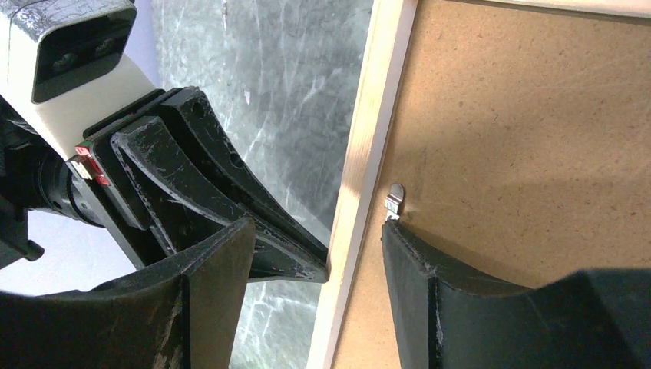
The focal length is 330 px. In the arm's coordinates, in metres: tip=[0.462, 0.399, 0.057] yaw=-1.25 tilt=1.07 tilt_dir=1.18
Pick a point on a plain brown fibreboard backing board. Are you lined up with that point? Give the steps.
Plain brown fibreboard backing board: at (518, 150)
Where the gripper would land if it went straight down: (353, 215)
Offset right in the picture ≈ 0.068 m
Offset up in the picture ≈ 0.039 m
Picture right, in the arm's axes = (cos(yaw), sin(yaw)) = (cos(-1.25), sin(-1.25)) = (0.315, -0.949)
Picture up, in the arm's axes = (-sin(yaw), cos(yaw)) = (0.949, 0.315)
Move = offset right * picture right + offset up * picture up = 0.068 * (0.315, -0.949) + 0.039 * (0.949, 0.315) = (0.058, -0.052) m
New position = tip + move = (0.462, 0.399) + (0.058, -0.052) = (0.520, 0.347) m
Distance to move = sqrt(0.058^2 + (-0.052)^2) = 0.078 m
Lined up (within 0.02 m)? 0.078 >= 0.02, so no
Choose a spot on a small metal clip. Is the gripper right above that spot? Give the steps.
Small metal clip: at (396, 192)
Where the gripper would land if it went straight down: (353, 215)
Offset right in the picture ≈ 0.020 m
Offset up in the picture ≈ 0.015 m
Picture right, in the arm's axes = (cos(yaw), sin(yaw)) = (cos(-1.25), sin(-1.25)) = (0.315, -0.949)
Picture up, in the arm's axes = (-sin(yaw), cos(yaw)) = (0.949, 0.315)
Move = offset right * picture right + offset up * picture up = 0.020 * (0.315, -0.949) + 0.015 * (0.949, 0.315) = (0.021, -0.014) m
New position = tip + move = (0.462, 0.399) + (0.021, -0.014) = (0.483, 0.385) m
Distance to move = sqrt(0.021^2 + (-0.014)^2) = 0.025 m
Lined up (within 0.02 m)? 0.025 >= 0.02, so no
